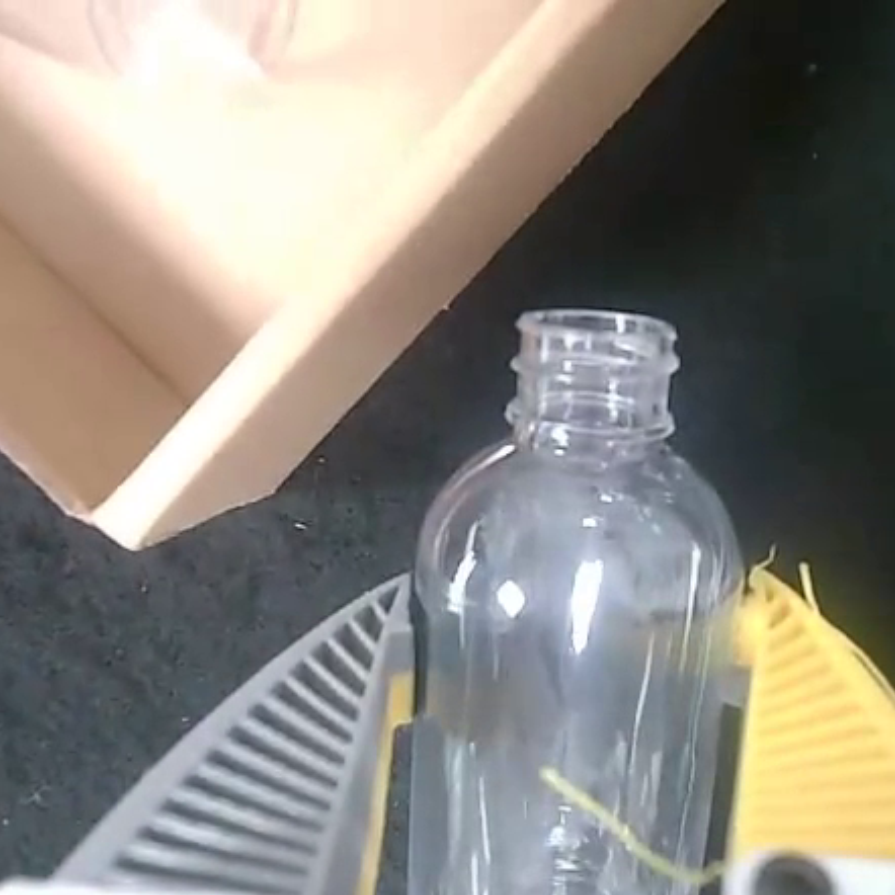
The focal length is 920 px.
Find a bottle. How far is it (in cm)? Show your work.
Location: (578, 572)
Endpoints: (416, 639), (730, 645)
Apparent size = √((730 - 416)² + (645 - 639)²) = 314 px
Actual size ≈ 4.1 cm
Depth = focal length × actual size / apparent size = 920 × 4.1 / 314 = 12.0 cm
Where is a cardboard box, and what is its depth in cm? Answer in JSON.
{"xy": [173, 284], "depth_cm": 18.4}
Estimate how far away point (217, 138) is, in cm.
18.0
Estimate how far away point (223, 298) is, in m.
0.182
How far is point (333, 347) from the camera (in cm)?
13.7
